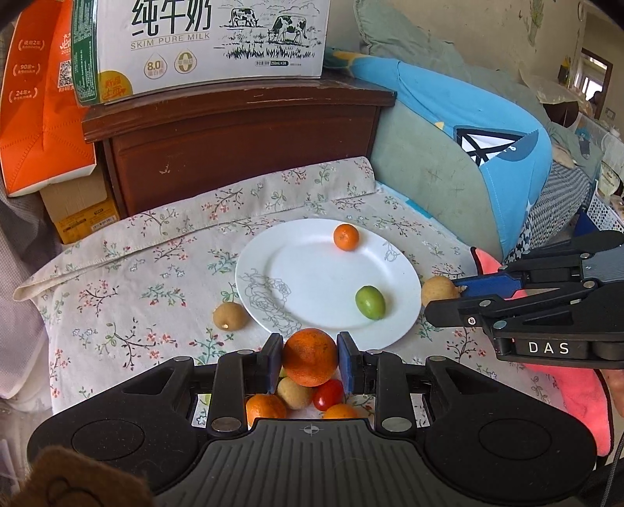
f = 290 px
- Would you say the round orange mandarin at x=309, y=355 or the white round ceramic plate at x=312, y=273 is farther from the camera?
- The white round ceramic plate.
